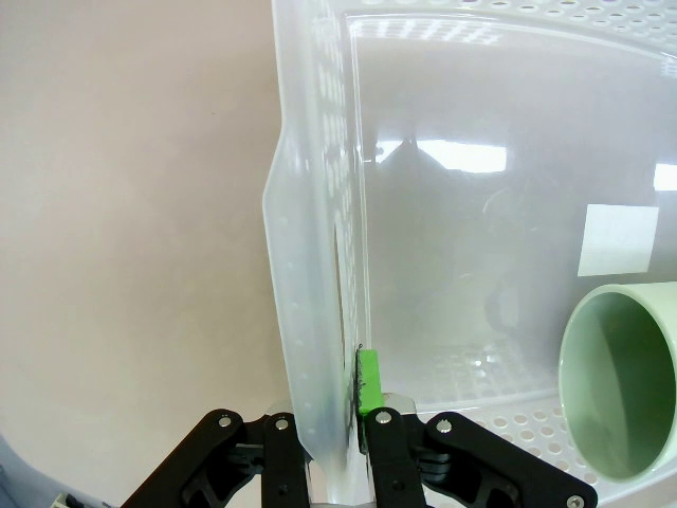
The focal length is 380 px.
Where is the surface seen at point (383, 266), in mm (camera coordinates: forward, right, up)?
(172, 21, -3)

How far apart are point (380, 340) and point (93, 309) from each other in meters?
0.17

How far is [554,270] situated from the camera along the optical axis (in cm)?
16.6

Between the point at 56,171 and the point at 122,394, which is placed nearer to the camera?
the point at 56,171

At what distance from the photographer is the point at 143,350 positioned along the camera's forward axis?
0.690 feet

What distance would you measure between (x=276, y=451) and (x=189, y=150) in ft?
0.45

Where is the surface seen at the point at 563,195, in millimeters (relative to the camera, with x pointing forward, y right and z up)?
(153, 103, 29)

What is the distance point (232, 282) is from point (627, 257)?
20.6 cm

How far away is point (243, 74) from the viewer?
0.492 ft

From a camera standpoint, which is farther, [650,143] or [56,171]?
[56,171]

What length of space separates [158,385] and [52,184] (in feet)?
0.46

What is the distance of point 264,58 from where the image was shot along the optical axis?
0.15 m

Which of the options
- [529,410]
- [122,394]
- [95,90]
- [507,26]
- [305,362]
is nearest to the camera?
[305,362]

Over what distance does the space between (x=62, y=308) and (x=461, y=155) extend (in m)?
0.25

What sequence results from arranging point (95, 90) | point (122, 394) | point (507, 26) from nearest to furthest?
point (507, 26) < point (95, 90) < point (122, 394)

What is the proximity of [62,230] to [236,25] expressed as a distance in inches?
6.08

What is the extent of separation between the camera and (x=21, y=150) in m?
0.17

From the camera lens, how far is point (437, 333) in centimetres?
18.0

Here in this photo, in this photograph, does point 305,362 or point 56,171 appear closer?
point 305,362

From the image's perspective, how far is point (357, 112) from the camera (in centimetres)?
14.9

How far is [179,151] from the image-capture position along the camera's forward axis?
166 millimetres

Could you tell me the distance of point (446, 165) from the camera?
0.504 feet

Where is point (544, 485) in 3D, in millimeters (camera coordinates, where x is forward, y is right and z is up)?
(66, 46, -50)
